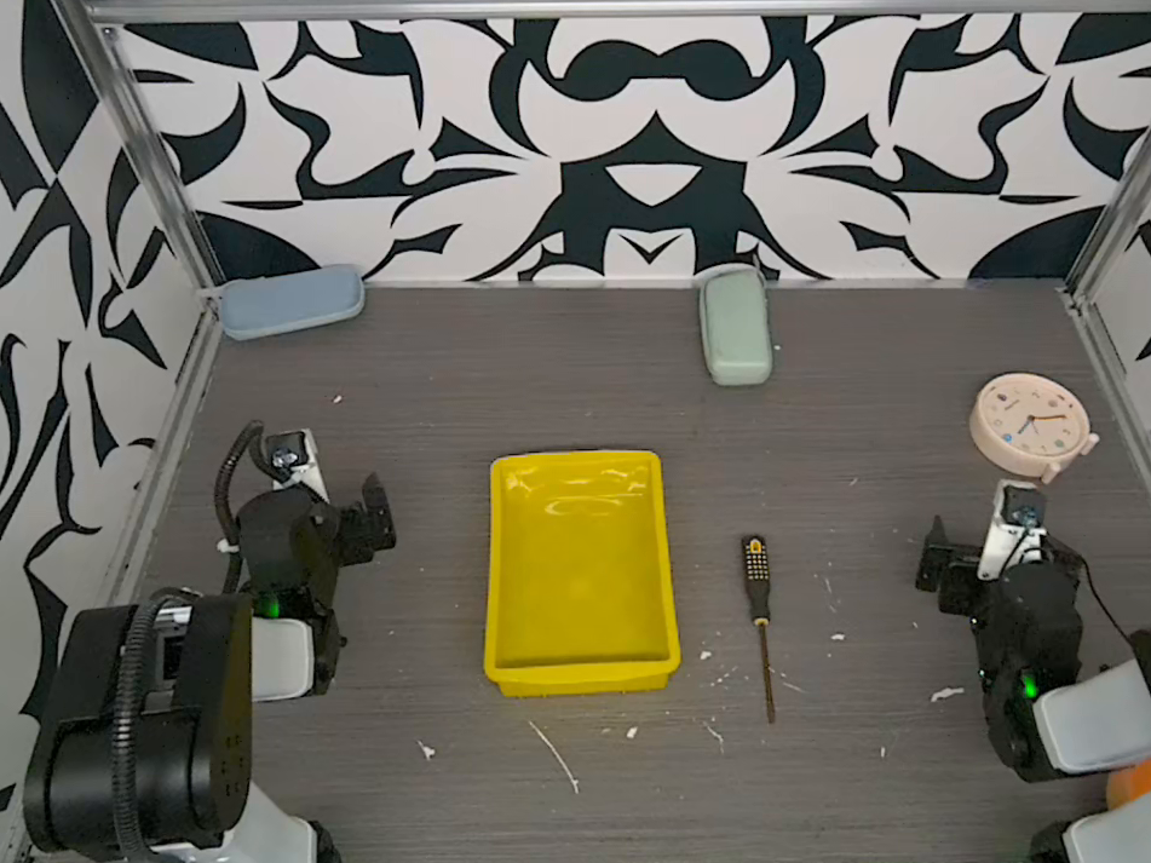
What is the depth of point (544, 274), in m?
1.266
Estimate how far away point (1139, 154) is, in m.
1.115
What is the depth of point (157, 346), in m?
1.146
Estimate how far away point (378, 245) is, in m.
1.216
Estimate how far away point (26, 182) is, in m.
0.898
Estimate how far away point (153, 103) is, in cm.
106.8
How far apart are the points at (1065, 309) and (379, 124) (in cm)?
92.5
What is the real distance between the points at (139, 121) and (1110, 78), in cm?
111.2
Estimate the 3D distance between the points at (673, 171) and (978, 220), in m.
0.413
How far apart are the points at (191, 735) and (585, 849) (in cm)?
45.1
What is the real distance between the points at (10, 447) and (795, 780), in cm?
80.3
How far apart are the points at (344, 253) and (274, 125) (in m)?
0.203
